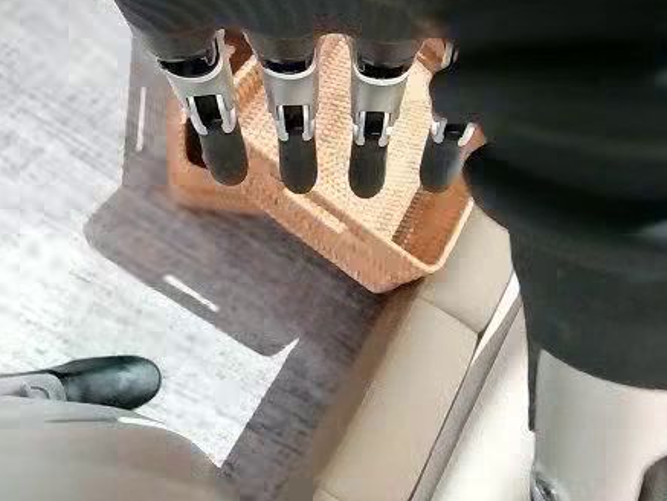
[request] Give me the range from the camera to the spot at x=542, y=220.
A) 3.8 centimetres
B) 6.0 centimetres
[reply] B
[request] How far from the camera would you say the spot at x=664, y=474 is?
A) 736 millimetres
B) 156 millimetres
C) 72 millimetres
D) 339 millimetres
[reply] C
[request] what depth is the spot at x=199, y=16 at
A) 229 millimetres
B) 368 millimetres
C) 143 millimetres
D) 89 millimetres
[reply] D
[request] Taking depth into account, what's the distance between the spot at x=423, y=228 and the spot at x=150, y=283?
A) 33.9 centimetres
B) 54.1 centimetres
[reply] A
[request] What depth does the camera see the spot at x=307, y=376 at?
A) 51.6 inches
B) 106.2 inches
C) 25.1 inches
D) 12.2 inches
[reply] C
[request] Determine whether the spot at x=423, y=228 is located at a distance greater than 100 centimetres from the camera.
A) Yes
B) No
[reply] B
